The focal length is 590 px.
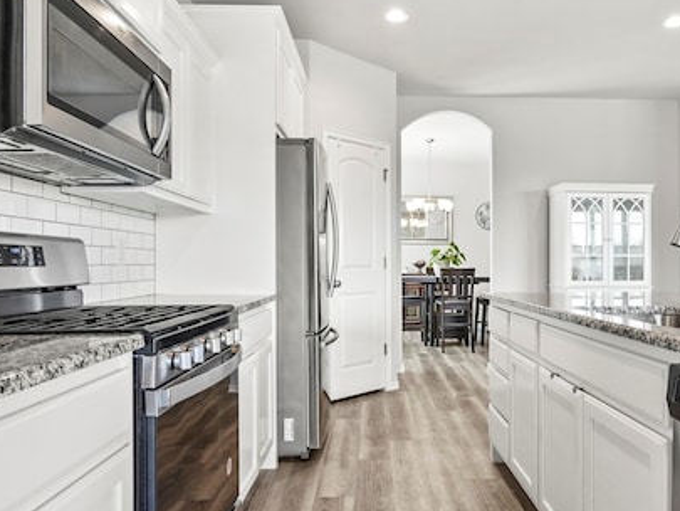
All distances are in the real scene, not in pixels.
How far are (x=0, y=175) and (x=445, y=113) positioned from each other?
4614 mm

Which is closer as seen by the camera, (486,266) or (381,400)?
(381,400)

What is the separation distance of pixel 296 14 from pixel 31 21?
2.86 metres

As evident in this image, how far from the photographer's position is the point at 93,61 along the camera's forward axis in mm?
1466

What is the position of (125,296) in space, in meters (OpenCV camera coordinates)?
(-0.89, 0.17, 2.56)

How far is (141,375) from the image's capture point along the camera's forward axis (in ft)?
4.15

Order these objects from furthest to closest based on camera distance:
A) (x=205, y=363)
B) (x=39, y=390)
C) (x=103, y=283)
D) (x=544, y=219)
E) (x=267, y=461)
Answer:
(x=544, y=219) > (x=267, y=461) > (x=103, y=283) > (x=205, y=363) > (x=39, y=390)

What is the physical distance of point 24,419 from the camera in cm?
87

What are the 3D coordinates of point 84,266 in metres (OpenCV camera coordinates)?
(-0.85, 0.03, 2.06)

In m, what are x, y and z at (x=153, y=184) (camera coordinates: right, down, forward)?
(-0.62, -0.24, 2.02)

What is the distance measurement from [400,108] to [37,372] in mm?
5192

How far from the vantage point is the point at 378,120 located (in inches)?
189

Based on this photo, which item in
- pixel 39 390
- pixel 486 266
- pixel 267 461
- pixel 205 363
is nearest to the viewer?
pixel 39 390

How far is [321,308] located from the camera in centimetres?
311

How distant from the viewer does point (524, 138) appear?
572 centimetres

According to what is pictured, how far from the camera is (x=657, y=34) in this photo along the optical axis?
3.98 meters

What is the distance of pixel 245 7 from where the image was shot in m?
2.92

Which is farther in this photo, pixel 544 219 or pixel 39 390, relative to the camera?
pixel 544 219

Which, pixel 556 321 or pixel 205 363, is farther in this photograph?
pixel 556 321

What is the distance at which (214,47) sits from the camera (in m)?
2.89

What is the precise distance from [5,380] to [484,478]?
2392 mm

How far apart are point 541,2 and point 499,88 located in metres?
1.84

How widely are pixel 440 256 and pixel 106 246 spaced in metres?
6.09
